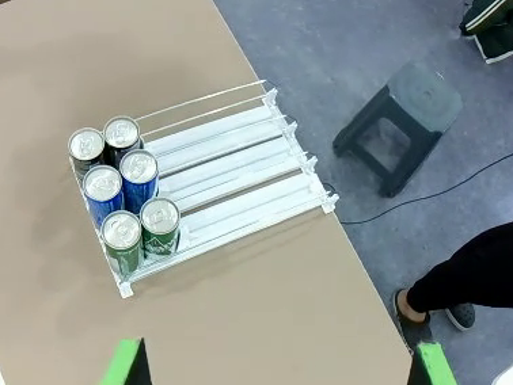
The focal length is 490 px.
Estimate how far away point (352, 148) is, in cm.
190.1
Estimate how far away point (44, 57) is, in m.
0.828
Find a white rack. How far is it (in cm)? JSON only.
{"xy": [236, 171], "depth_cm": 81.4}
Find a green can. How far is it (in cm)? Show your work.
Position in the image: (122, 227)
Edge pixels: (105, 247), (141, 240)
Span in pixels = sqrt((141 - 105)^2 + (247 - 240)^2) = 37 px
Physical span: about 4.7 cm
Depth = focal length * physical span / span in pixels = 490 * 4.7 / 37 = 62.2 cm
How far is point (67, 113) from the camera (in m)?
0.797
